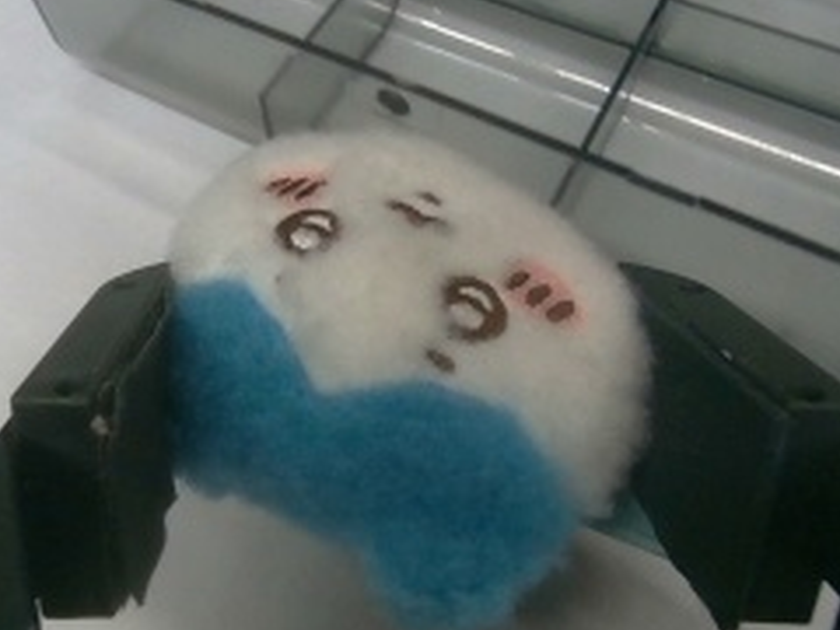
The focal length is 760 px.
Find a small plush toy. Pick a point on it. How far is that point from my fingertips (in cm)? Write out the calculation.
Where the fingertips would meet: at (381, 324), depth: about 11.2 cm
Small plush toy: at (411, 344), depth: about 6.8 cm
Forward = object depth - fingertip depth = 6.8 - 11.2 = -4.4 cm
Right of the fingertips: about -0.1 cm
Down from the fingertips: about -0.1 cm
Distance = sqrt(forward^2 + right^2 + down^2) = sqrt((-4.4)^2 + (-0.1)^2 + (-0.1)^2) = 4.4 cm
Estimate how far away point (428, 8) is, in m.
0.186
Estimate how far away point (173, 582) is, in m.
0.132
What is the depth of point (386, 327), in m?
0.068
